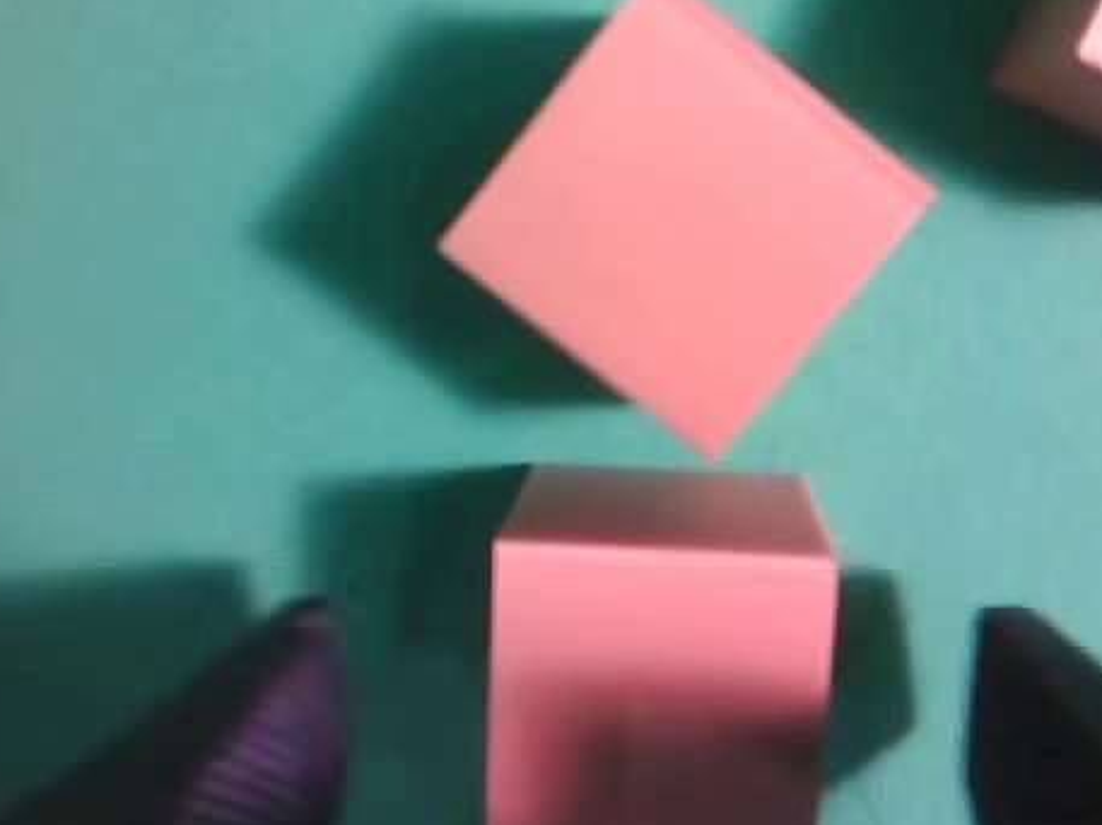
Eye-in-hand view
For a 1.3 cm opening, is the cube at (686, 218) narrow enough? Nope.
